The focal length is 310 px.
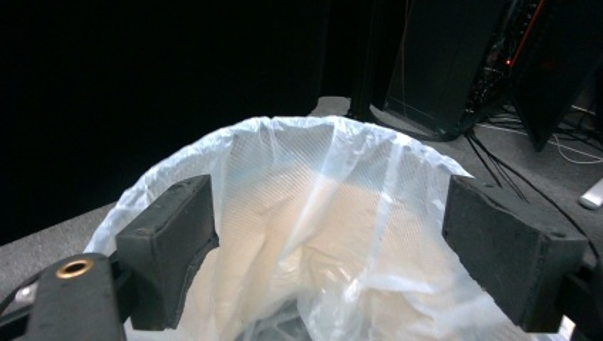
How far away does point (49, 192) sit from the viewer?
1.085m

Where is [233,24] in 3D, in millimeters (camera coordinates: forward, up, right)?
(1109, 529, -239)

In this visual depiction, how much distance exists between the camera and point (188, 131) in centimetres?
124.5

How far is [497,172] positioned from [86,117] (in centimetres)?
176.5

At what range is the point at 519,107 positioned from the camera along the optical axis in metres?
1.722

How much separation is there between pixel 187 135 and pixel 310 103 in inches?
24.38

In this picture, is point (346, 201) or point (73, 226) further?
point (73, 226)

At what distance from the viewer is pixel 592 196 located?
1339mm

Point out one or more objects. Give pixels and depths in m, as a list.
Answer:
- liner (320, 213): 0.286 m

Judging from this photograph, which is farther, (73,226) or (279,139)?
(73,226)

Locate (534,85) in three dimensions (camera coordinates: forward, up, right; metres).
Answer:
(1.599, 0.447, 1.222)

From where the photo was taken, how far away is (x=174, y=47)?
1038mm

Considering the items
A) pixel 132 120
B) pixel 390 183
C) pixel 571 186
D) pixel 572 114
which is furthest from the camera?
pixel 572 114

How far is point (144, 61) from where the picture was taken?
39.74 inches

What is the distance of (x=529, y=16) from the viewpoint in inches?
62.31

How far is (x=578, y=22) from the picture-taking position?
130.4 centimetres

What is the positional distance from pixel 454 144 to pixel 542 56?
0.594m

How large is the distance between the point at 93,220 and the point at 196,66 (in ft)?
2.432
